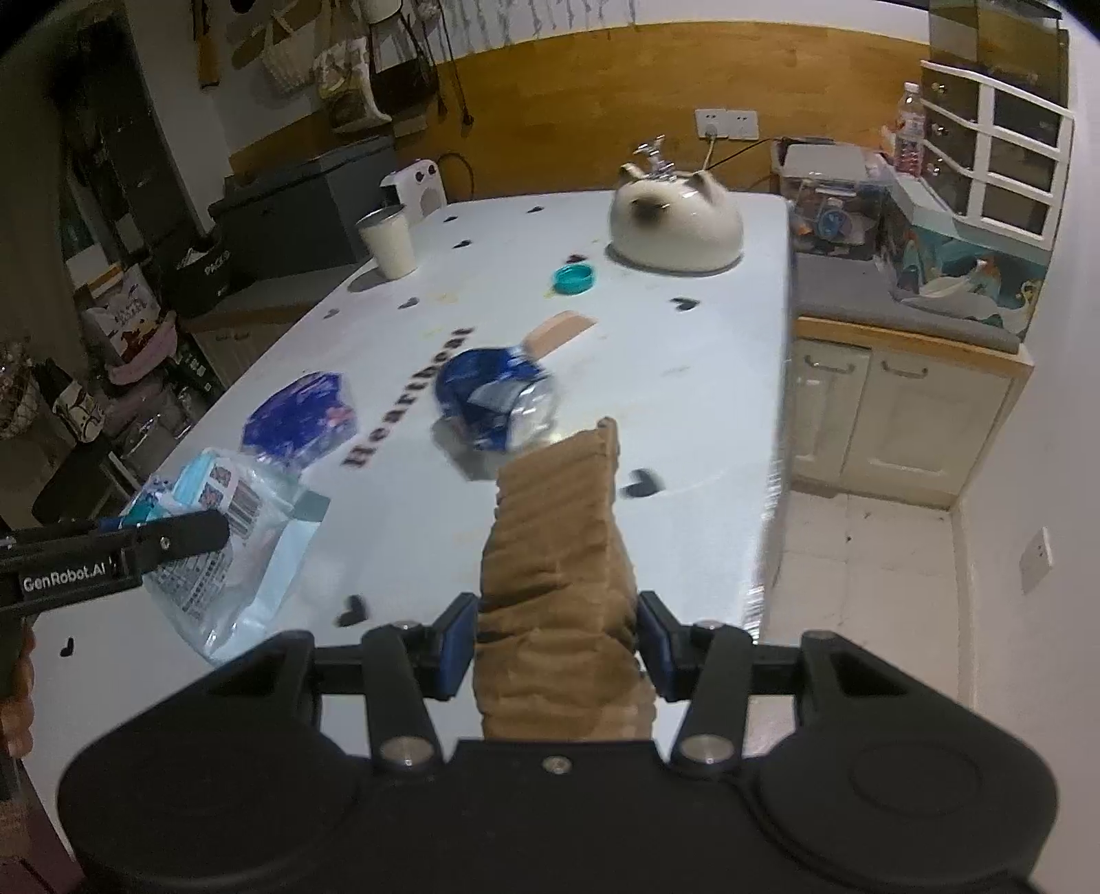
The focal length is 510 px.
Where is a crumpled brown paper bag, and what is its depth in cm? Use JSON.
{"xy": [561, 542], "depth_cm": 12.7}
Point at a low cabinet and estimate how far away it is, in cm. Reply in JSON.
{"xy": [901, 406], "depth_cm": 93.1}
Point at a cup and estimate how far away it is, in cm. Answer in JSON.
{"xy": [388, 241], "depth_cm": 68.5}
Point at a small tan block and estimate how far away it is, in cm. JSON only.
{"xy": [557, 334], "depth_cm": 50.5}
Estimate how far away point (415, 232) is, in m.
0.899
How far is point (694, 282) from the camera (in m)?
0.557
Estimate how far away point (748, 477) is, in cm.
35.4
